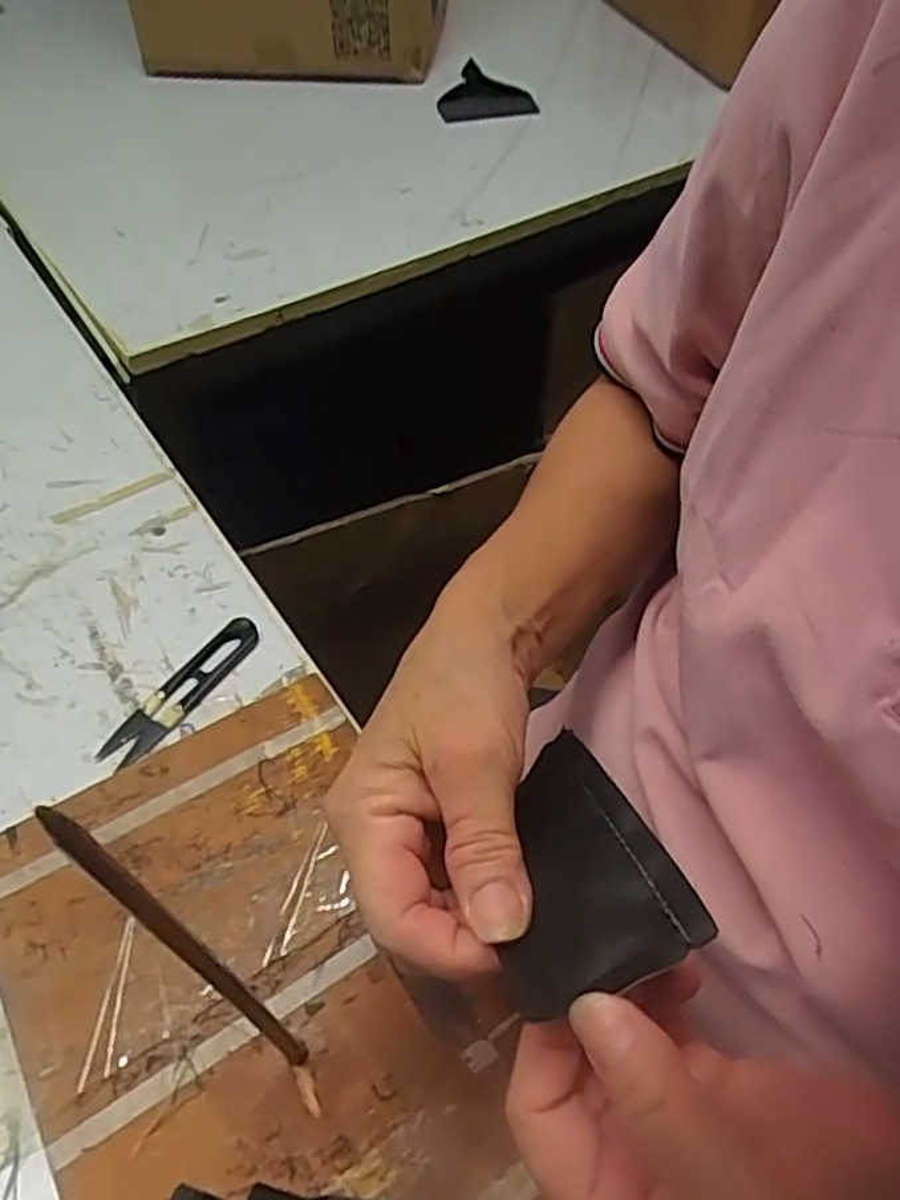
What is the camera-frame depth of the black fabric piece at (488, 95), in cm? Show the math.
Opposite edges: (436, 107), (538, 108)
Actual span across the line of sight ≈ 11.2 cm
Span in pixels = √((538 - 436)² + (108 - 107)²) = 102 px
Focal length ≈ 800 px
Distance = focal length · actual span / span in pixels = 800 · 11.2 / 102 = 87.8 cm
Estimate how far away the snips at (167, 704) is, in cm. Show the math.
Opposite edges: (100, 762), (251, 620)
Actual span across the line of sight ≈ 10.8 cm
Span in pixels = √((251 - 100)² + (762 - 620)²) = 207 px
Distance = focal length · actual span / span in pixels = 800 · 10.8 / 207 = 41.7 cm
